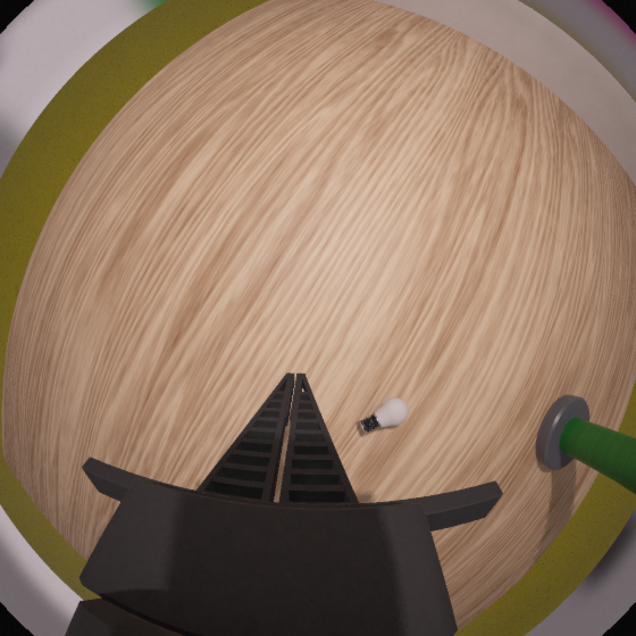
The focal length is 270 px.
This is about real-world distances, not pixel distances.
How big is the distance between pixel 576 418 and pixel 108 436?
0.521m

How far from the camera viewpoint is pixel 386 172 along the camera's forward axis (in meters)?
0.219

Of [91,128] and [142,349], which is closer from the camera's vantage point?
[142,349]

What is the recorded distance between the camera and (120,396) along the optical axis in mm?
212

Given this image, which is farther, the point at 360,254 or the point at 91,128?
the point at 91,128

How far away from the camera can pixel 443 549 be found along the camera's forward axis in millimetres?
196

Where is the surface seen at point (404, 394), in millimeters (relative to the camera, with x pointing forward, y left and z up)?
(208, -73, -64)

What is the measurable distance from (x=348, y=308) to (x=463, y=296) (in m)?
0.106

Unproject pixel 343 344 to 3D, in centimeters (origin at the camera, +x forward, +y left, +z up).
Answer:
(21.1, -2.0, -2.1)

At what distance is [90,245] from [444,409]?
413mm

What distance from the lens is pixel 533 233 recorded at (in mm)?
213

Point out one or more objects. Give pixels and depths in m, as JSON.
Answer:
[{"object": "bulb", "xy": [386, 415], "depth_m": 0.188}]

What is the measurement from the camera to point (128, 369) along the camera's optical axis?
21.3 centimetres

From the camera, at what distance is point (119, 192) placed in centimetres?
22.4

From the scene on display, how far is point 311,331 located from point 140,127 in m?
0.349

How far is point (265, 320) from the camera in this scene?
213mm

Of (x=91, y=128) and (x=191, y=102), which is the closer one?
(x=191, y=102)

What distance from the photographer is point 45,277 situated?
22.2 centimetres
